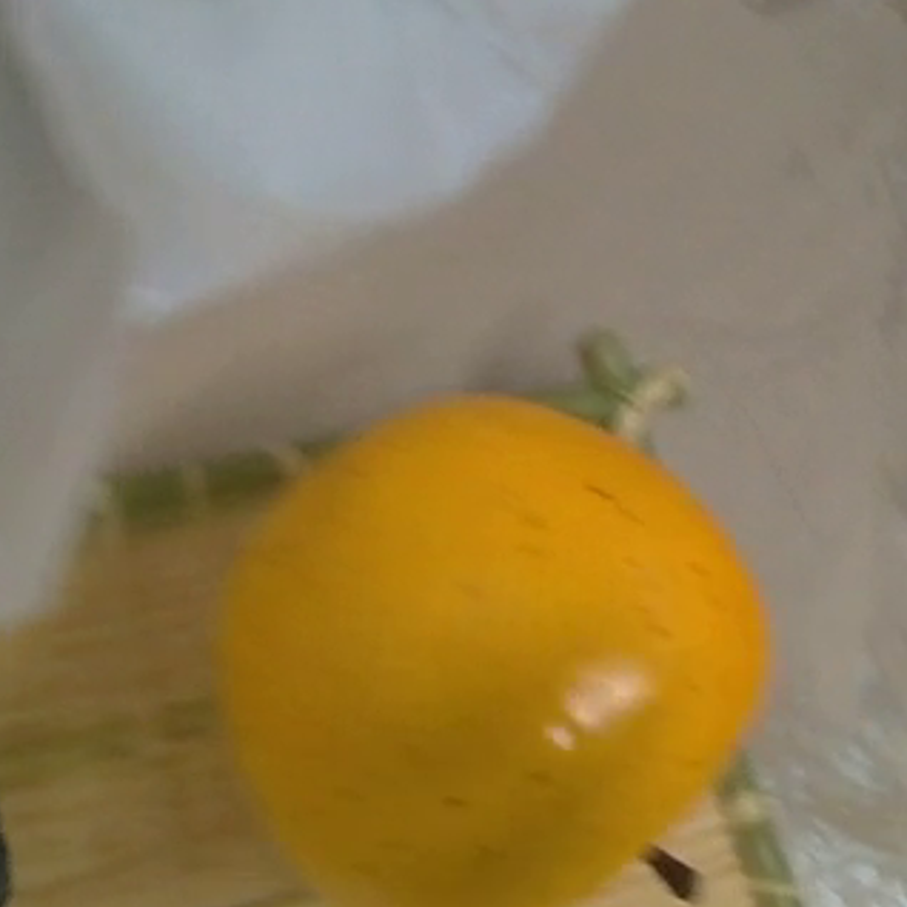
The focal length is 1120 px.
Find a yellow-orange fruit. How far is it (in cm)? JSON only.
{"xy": [492, 660], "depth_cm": 13.6}
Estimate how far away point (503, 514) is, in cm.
14.3
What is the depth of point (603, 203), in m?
0.275
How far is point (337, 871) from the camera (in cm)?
13.9
